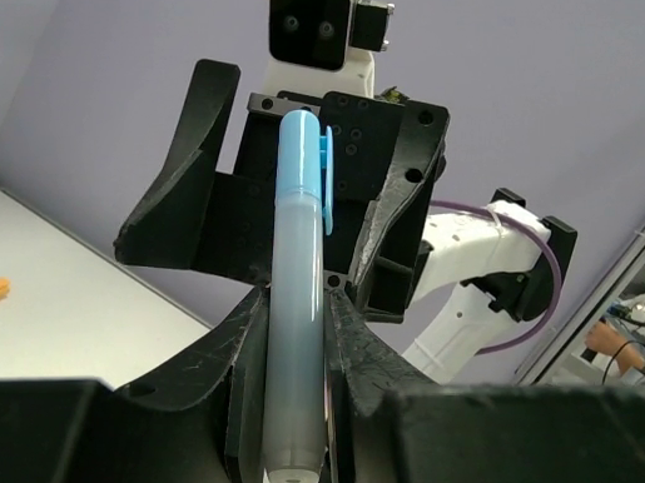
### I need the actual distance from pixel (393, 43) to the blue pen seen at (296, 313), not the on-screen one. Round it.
Best guess: 71 cm.

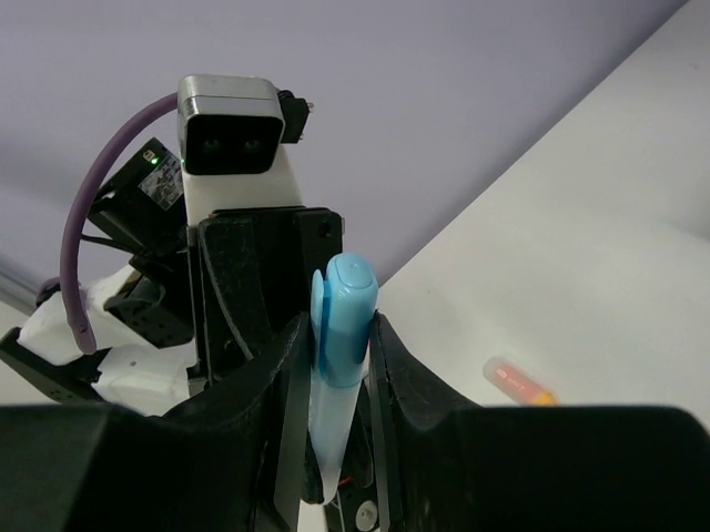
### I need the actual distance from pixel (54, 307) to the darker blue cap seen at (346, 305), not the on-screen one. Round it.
Best guess: 38 cm.

